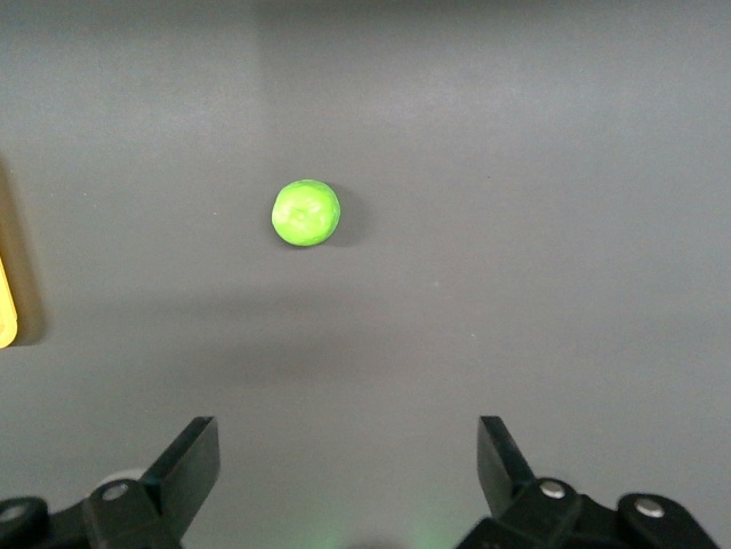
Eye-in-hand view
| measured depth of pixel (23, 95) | 52 cm |
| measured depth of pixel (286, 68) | 51 cm |
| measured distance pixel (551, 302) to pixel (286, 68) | 43 cm |
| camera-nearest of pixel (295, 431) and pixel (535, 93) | pixel (535, 93) |
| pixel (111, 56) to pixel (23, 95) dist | 12 cm |
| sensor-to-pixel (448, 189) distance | 54 cm |
